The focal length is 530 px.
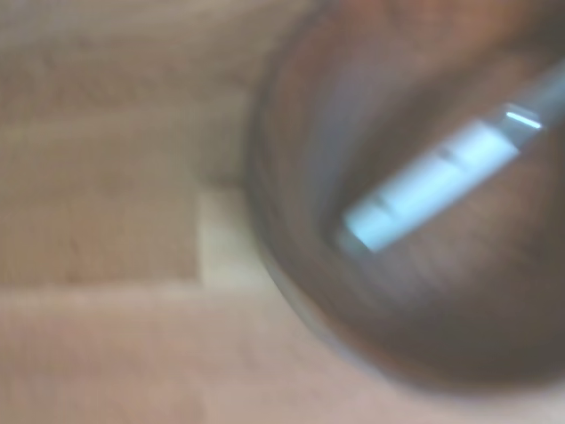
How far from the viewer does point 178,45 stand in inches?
11.93

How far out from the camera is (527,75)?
0.24m

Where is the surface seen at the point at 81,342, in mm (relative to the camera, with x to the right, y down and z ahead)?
(-111, 72, 298)

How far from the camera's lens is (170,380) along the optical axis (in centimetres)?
27.9

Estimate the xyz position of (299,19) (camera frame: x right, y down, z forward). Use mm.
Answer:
(9, -101, 280)

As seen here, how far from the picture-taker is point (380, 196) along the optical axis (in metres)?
0.24

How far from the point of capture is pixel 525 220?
0.766ft

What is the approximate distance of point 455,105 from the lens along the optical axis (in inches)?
9.77

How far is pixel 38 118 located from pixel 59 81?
0.03m

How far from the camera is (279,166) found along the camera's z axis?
9.91 inches

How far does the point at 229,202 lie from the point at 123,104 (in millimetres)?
89

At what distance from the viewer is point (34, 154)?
1.059ft

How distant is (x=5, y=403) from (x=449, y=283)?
25.5 centimetres

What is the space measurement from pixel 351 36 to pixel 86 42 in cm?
16.7

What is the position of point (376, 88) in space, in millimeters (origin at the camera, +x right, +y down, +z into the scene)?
(45, -59, 256)

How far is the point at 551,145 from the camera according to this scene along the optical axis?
0.23 metres

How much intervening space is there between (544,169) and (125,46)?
233mm

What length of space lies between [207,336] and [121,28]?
185 millimetres
